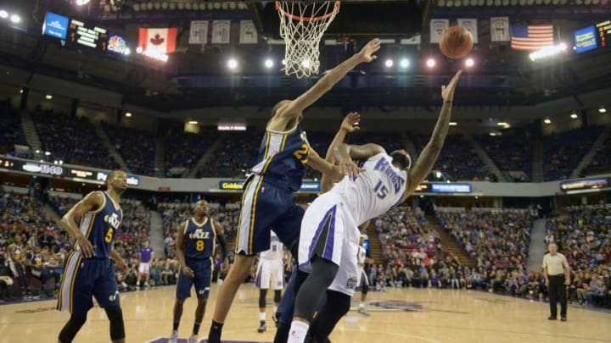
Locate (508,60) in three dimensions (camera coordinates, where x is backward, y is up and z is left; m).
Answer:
(-28.38, 6.71, -12.27)

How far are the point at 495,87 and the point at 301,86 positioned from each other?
11554 mm

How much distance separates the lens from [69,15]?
23.6 metres

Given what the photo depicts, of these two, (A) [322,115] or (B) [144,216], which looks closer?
(B) [144,216]

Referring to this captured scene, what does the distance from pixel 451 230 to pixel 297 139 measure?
25429 millimetres

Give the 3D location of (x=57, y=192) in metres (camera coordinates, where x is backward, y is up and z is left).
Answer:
(-28.22, -1.27, 14.90)

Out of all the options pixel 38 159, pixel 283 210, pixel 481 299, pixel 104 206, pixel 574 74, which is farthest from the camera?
pixel 574 74

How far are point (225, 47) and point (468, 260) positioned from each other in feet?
60.7

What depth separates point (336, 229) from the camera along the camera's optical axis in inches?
132

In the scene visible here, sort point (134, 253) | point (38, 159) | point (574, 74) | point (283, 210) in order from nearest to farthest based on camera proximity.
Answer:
point (283, 210) → point (134, 253) → point (38, 159) → point (574, 74)

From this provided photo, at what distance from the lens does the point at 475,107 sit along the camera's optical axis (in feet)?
106

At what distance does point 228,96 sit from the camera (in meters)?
31.6

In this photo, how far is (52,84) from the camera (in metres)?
29.3

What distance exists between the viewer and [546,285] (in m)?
17.2

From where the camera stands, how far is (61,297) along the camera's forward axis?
4531mm

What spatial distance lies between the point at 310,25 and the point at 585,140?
90.2 feet

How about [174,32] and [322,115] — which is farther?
[322,115]

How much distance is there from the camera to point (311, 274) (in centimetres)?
315

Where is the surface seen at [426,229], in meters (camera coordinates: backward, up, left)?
(-27.19, -3.34, -6.99)

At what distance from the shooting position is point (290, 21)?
30.5ft

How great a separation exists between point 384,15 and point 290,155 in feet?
17.4

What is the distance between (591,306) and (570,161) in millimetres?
17511

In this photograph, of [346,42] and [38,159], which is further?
[38,159]
